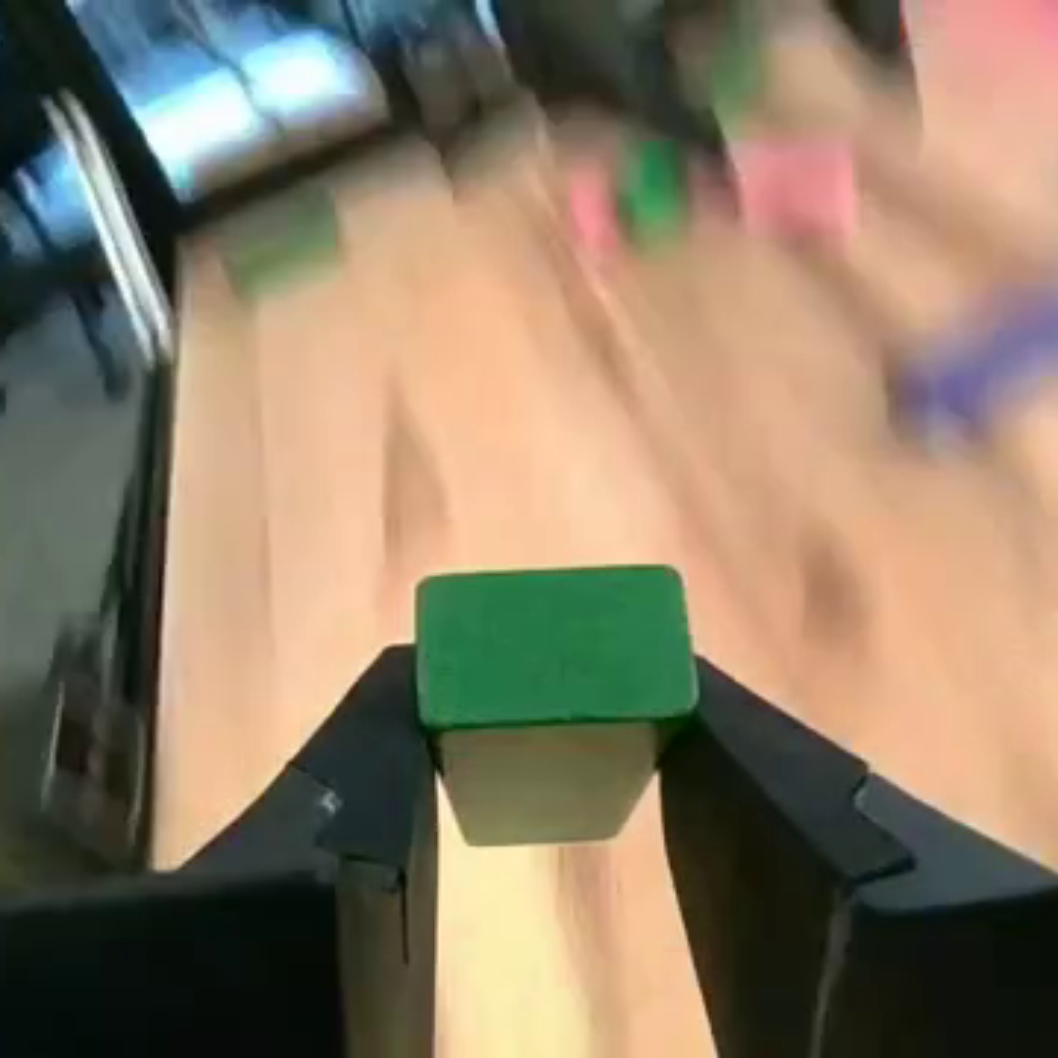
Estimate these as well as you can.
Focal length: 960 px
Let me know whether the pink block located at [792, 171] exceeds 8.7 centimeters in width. no
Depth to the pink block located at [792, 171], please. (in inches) 18 inches
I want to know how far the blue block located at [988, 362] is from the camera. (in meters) 0.35 meters
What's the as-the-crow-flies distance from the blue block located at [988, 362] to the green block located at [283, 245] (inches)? 16 inches
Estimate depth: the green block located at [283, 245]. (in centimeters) 60 centimeters
